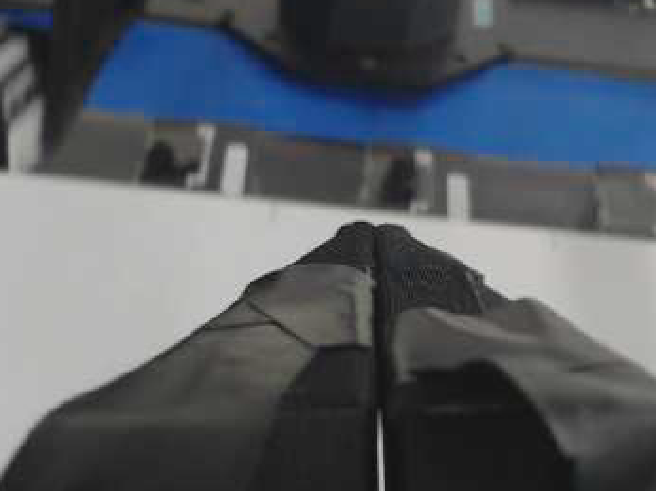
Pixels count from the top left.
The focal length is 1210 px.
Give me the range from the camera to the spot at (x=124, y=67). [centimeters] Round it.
78 centimeters, roughly.
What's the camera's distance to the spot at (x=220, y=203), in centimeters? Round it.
The depth is 44 centimeters.
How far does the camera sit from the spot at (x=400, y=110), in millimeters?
It's roughly 773 millimeters from the lens.
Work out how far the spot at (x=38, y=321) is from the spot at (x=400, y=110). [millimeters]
Approximately 429 millimeters.
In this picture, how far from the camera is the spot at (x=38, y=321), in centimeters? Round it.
Approximately 38 centimeters.
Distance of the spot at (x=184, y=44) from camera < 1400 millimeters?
Yes
